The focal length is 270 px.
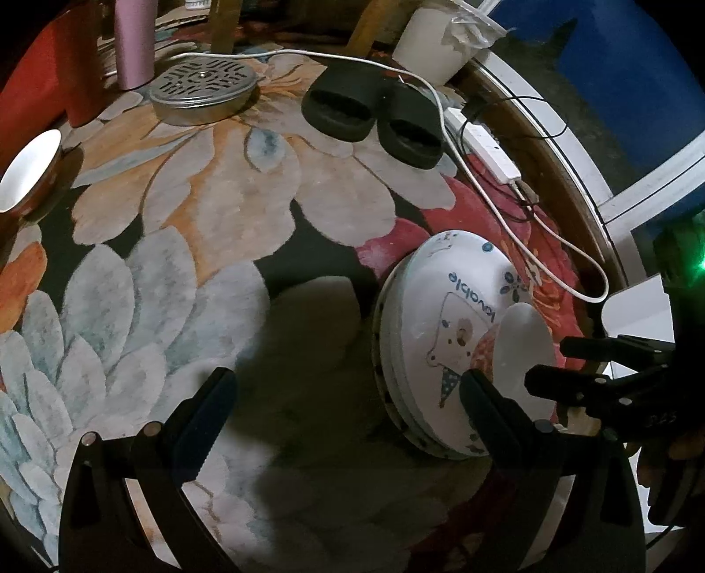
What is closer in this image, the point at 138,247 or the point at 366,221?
the point at 138,247

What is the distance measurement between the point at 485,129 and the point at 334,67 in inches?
15.56

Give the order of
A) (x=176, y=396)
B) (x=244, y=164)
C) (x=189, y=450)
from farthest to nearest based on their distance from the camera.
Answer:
1. (x=244, y=164)
2. (x=176, y=396)
3. (x=189, y=450)

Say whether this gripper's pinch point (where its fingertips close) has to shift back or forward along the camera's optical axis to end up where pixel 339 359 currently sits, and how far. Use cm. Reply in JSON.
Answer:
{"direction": "forward", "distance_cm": 7.5}

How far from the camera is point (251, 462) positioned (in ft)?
0.510

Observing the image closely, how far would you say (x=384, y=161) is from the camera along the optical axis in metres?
0.305

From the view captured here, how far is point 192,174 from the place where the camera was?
20.8 centimetres

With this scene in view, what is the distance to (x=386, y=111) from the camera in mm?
298

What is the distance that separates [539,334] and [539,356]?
19 millimetres

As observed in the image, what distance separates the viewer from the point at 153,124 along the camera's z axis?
8.12 inches

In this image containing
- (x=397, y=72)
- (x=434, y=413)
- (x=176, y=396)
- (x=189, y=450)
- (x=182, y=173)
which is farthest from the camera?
(x=397, y=72)

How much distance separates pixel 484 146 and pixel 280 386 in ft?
1.590

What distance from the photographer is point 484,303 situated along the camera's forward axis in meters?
0.243

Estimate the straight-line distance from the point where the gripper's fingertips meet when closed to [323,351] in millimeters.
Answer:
77

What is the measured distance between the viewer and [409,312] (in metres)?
0.190

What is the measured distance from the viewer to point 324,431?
18.2 cm

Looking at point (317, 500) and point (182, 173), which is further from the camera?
point (182, 173)

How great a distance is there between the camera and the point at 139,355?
0.489 ft

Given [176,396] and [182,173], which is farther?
[182,173]

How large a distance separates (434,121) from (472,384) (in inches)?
14.33

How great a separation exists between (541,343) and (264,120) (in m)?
0.370

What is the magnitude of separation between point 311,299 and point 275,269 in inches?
1.49

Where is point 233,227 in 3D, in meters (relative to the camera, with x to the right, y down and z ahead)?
(-0.099, -0.055, 0.208)

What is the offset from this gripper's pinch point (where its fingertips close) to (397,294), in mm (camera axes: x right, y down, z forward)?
(29, -34, 36)

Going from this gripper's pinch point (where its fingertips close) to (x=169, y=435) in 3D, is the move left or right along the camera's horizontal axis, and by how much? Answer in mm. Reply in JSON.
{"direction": "left", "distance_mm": 56}

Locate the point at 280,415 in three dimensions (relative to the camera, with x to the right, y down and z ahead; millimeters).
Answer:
(-51, 87, 176)

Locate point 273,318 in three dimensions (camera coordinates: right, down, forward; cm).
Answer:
(-5.9, 1.9, 19.8)
